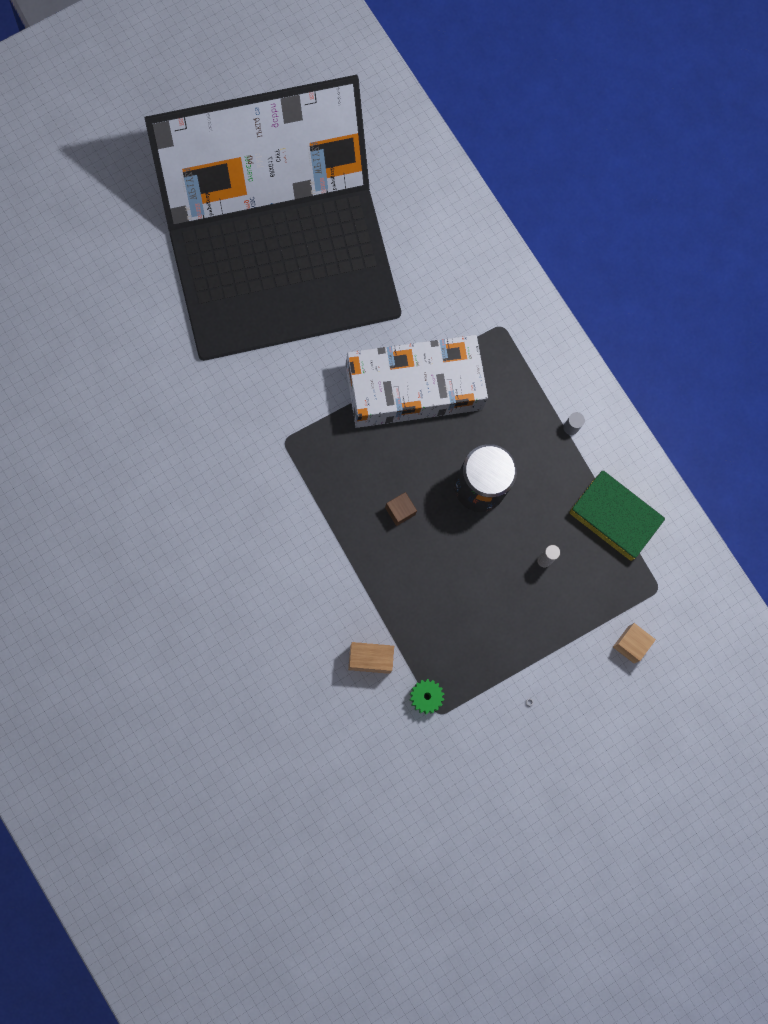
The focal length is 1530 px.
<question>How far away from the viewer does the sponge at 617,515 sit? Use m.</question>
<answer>Approximately 2.16 metres.</answer>
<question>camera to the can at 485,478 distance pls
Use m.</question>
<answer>Approximately 2.07 metres.</answer>
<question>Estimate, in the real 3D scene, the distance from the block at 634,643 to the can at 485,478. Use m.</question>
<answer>Approximately 0.31 metres.</answer>
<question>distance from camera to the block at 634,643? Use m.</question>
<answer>Approximately 2.11 metres.</answer>
